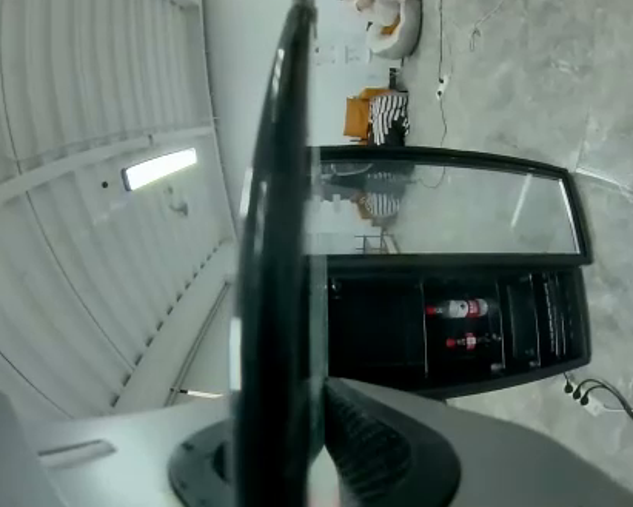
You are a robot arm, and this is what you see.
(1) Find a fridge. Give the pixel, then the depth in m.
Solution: <458, 324>, 0.73m
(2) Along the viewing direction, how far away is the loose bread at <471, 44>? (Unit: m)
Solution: can't see any loose bread
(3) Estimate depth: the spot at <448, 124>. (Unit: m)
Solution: 1.54
